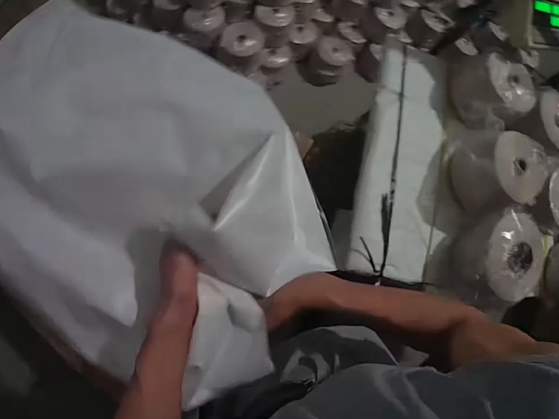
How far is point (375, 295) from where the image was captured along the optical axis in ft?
1.513

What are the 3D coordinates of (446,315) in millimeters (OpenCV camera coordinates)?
(216, 143, 417)

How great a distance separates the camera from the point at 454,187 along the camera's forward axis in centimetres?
77.1

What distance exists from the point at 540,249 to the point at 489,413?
25.78 inches

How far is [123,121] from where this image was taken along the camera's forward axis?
489 mm

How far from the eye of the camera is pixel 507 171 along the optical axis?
0.653m

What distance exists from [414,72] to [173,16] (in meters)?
1.138

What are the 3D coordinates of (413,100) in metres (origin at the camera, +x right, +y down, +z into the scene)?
(0.335, -0.270, 0.820)

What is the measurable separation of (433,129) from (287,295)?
590 mm

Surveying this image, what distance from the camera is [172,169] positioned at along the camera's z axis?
0.472 meters

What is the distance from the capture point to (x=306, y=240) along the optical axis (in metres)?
0.582

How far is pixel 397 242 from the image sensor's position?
0.761 m

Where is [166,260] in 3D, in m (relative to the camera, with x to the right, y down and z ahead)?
(-0.141, 0.065, 0.428)

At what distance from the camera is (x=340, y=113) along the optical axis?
173.1 cm

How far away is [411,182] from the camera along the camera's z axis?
31.11 inches

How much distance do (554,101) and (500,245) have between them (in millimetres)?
453
